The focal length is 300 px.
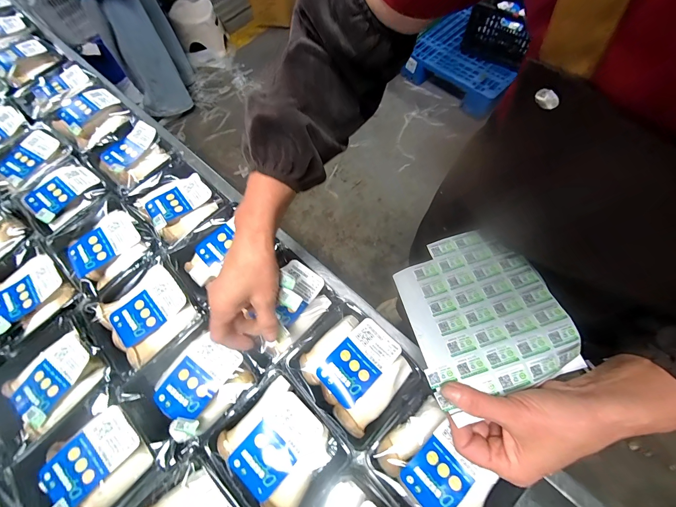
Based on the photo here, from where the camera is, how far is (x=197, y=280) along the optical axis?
1.417ft

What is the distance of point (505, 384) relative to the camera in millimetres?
261

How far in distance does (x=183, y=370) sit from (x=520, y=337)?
373 mm

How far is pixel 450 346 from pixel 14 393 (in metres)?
0.534

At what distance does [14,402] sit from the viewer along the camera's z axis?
38.0cm

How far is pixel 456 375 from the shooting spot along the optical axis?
0.896ft

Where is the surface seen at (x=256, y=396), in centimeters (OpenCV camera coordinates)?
(-10.1, 17.6, 37.3)

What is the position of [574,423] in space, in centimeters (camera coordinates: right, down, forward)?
(17.2, 12.3, 21.9)

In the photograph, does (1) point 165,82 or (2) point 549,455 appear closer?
(2) point 549,455

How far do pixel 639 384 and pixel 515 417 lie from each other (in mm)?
101

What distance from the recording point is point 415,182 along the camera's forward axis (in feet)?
4.665

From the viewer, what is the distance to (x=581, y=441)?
0.711ft

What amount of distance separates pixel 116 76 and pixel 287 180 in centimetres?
195.1

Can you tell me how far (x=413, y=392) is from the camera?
14.21 inches

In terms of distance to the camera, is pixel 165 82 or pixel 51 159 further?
pixel 165 82

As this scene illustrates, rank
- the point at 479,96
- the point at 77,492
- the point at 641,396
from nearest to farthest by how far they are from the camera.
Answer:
the point at 641,396 < the point at 77,492 < the point at 479,96

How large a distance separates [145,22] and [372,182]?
124.5 centimetres

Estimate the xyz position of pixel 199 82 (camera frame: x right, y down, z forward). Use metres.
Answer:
(-0.830, -1.022, 1.801)

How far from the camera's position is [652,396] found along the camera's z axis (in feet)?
0.730

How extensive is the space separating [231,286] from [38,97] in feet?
2.149

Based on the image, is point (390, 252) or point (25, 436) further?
point (390, 252)

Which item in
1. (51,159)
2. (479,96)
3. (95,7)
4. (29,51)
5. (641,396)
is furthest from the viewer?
(479,96)

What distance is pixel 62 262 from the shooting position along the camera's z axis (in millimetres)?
444
